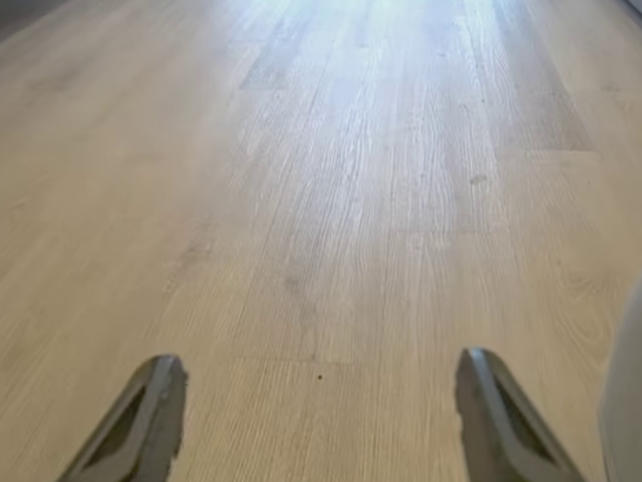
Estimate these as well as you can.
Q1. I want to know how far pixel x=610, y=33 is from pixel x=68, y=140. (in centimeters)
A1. approx 138.5 centimeters

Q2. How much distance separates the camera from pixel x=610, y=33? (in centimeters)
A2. Roughly 181.7 centimeters from the viewpoint.

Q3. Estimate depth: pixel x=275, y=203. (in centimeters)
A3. Looks like 112.9 centimeters.

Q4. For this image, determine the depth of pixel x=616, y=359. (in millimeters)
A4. That's 530 millimeters.

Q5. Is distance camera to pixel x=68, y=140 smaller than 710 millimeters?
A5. No

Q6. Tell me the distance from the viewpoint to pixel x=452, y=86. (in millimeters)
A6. The depth is 1554 millimeters.

